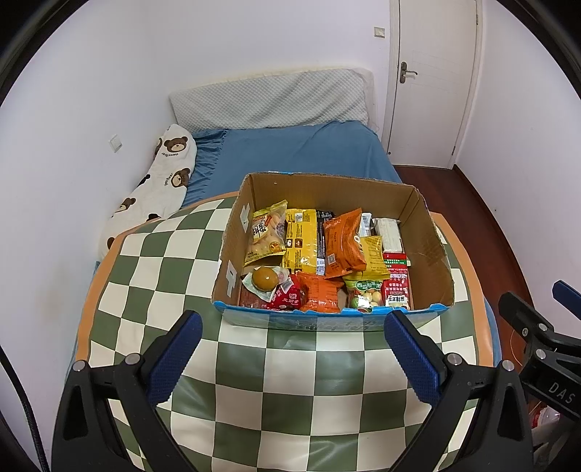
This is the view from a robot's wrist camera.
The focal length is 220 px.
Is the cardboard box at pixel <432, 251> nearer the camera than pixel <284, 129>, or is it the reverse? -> cardboard box at pixel <432, 251>
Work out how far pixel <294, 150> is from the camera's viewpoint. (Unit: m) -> 1.258
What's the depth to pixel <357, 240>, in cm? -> 35.0
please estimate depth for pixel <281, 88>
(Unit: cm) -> 129.8
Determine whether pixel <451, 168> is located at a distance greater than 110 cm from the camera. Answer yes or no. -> yes
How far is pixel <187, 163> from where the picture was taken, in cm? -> 120.7
